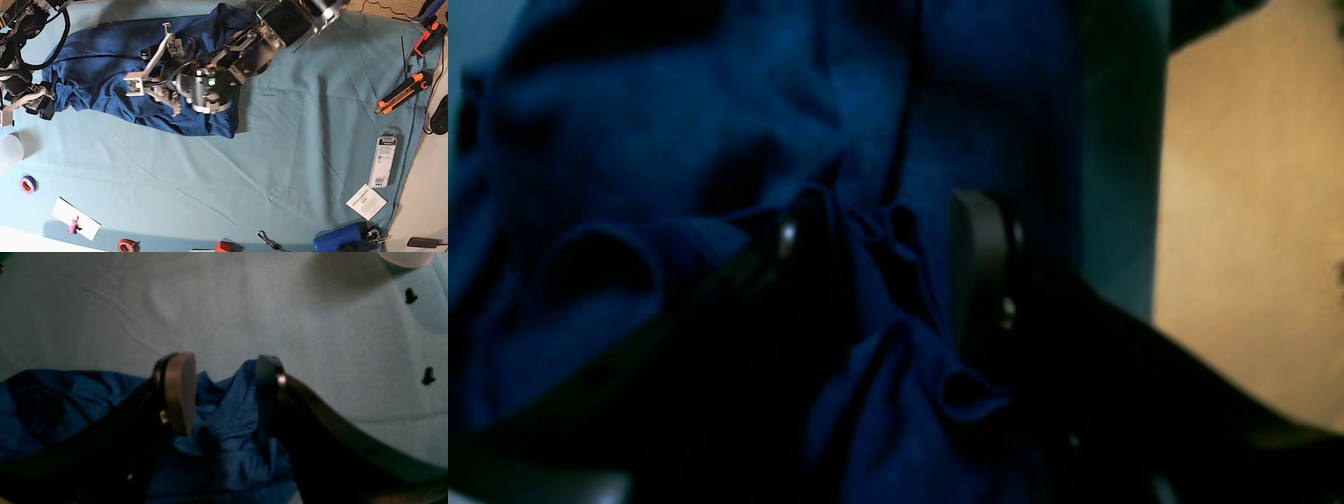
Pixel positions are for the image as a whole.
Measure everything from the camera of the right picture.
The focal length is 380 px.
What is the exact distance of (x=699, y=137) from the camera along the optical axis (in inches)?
4.68

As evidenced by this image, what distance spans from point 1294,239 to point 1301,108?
1.195ft

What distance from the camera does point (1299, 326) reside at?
1.02 metres

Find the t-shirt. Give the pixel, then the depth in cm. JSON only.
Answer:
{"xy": [658, 140], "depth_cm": 11.8}

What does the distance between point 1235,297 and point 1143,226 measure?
113.8 centimetres

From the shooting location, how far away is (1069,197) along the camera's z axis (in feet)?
0.48

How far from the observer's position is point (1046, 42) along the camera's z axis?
14.0cm

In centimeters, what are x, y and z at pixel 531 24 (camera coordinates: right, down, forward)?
(-10.6, -6.6, 10.5)

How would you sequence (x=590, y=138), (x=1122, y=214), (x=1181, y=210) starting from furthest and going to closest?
(x=1181, y=210), (x=1122, y=214), (x=590, y=138)

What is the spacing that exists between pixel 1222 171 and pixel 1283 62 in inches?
14.37

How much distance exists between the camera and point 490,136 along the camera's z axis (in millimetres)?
105

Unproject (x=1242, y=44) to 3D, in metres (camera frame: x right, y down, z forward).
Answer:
(0.898, -0.563, 0.989)

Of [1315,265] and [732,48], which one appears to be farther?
[1315,265]

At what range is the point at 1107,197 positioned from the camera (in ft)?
0.51

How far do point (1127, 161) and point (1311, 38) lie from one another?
1482 millimetres

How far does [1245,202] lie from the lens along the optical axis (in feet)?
3.26

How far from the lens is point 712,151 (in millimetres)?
119

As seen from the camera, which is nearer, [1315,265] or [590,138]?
[590,138]
